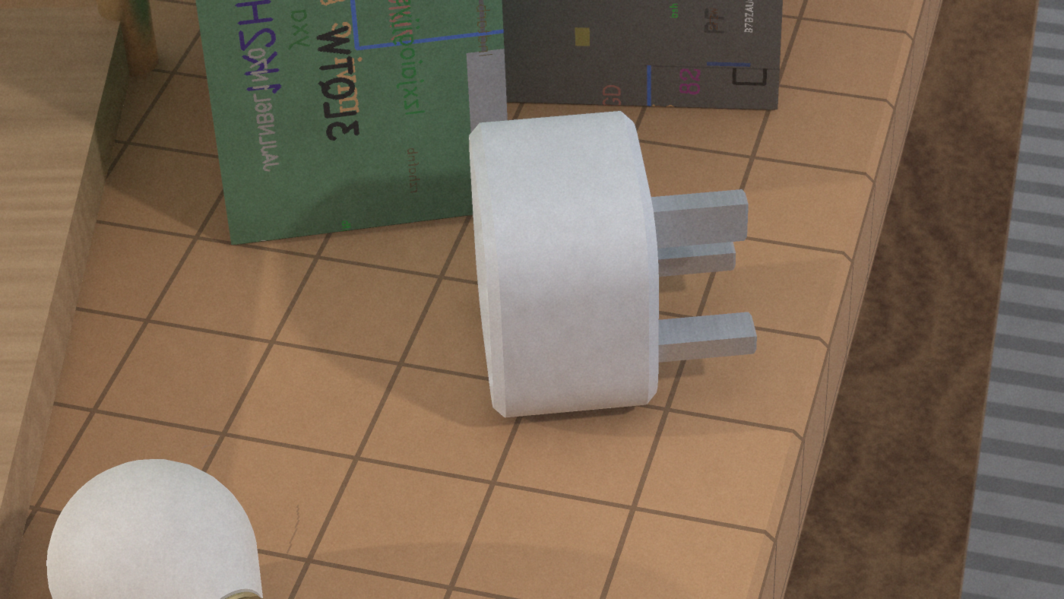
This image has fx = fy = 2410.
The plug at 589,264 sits 15 inches from the camera.
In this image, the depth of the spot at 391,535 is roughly 16 inches.
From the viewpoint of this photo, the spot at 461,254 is 18 inches away.
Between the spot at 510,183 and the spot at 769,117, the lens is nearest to the spot at 510,183.
